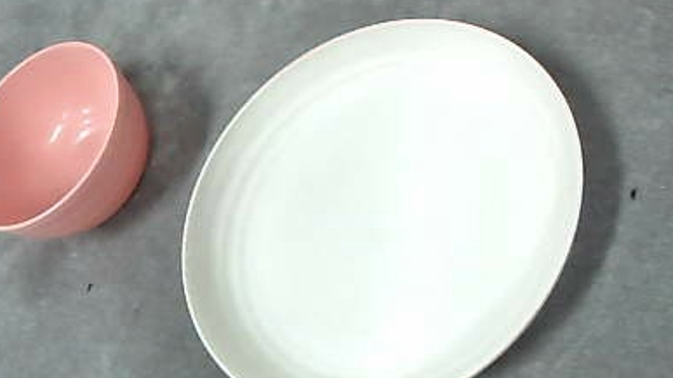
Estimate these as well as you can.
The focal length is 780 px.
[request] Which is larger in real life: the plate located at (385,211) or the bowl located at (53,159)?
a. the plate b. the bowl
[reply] a
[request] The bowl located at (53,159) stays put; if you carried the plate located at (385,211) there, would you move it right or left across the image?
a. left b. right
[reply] a
